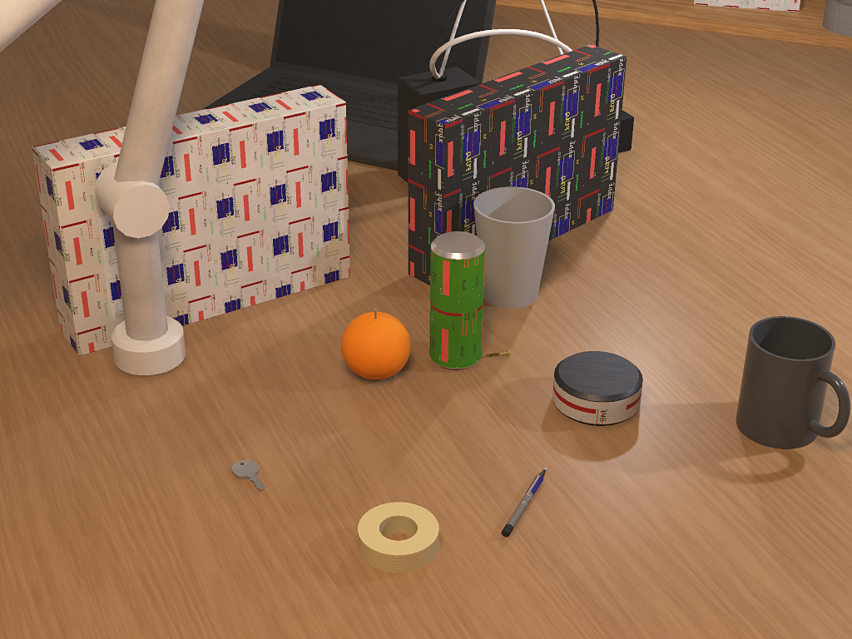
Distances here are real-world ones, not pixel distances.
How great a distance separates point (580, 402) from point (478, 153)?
322 millimetres

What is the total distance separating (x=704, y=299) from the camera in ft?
4.893

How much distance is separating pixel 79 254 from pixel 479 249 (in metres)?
0.392

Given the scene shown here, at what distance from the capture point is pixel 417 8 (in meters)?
1.945

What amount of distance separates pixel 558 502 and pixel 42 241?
2.421 ft

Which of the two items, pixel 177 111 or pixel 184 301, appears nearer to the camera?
pixel 184 301

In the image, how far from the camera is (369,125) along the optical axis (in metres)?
1.863

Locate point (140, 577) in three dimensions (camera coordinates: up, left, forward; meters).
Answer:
(-0.210, 0.232, 1.105)

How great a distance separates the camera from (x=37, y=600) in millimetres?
1081

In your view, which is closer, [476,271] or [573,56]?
[476,271]

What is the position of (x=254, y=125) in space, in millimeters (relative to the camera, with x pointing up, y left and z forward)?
(196, 173, 1371)

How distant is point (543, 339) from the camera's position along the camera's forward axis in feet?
4.659

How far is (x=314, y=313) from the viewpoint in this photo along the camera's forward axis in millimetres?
1461

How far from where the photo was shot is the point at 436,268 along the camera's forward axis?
1.314m

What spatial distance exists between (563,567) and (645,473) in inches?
5.97

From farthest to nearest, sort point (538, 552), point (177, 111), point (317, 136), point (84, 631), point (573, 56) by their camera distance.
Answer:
point (177, 111) → point (573, 56) → point (317, 136) → point (538, 552) → point (84, 631)

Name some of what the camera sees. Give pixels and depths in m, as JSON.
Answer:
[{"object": "pen", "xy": [523, 504], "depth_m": 1.177}]

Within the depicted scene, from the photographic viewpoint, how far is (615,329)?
143.8 centimetres
